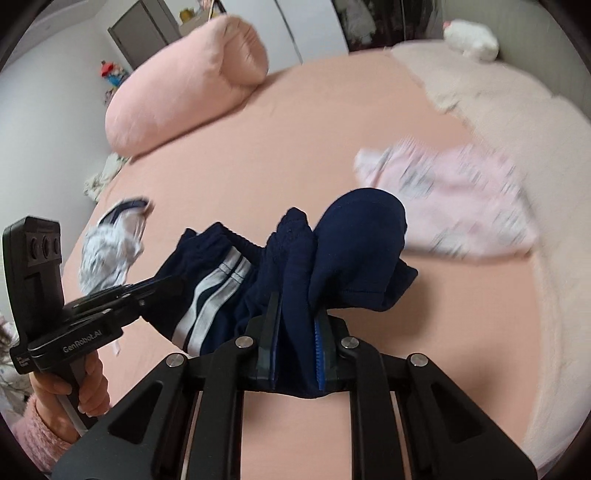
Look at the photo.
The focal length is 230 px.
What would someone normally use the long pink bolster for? Resting or cushioning the body
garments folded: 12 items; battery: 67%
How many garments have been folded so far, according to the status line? 12 items
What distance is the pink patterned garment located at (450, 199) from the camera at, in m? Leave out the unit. 0.232
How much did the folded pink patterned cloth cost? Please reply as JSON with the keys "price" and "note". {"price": null, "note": "The photo doesn't show what it cost, so I can't tell."}
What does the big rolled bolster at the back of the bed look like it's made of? It looks like soft, padded pink fabric.
